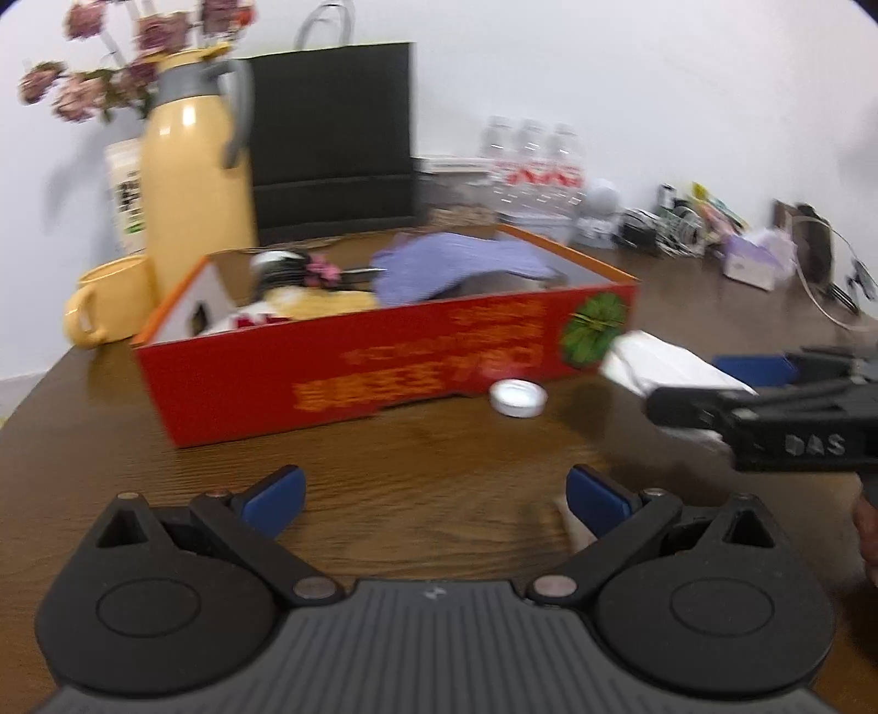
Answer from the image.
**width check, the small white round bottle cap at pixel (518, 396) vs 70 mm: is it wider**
No.

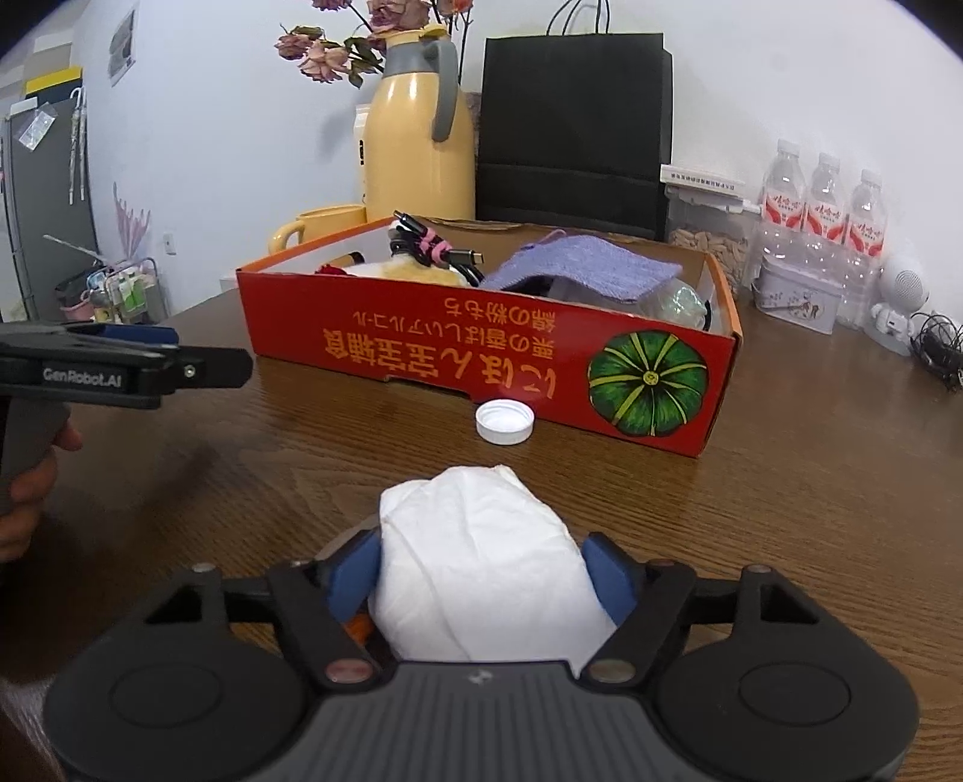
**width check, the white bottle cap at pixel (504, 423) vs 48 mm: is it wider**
No.

